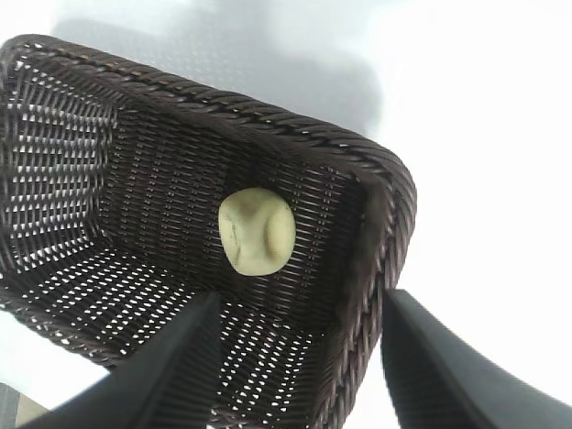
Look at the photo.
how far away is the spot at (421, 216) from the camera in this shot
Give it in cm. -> 31.4cm.
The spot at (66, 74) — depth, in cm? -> 29.1cm.
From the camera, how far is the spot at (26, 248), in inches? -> 13.6in.
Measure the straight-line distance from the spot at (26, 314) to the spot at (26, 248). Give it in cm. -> 5.1cm.
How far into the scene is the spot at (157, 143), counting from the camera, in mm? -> 359mm.
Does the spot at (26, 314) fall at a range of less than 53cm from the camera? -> Yes.
